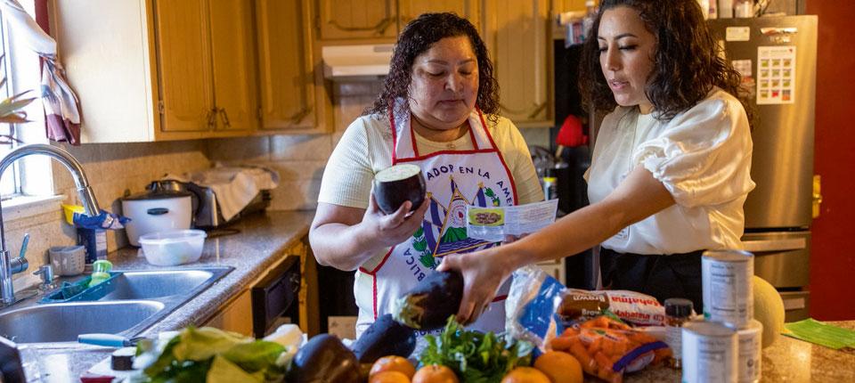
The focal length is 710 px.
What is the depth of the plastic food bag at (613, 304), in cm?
129.9
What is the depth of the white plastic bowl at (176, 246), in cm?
236.9
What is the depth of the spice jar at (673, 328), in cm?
117.9
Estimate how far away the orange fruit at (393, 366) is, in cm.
105.2
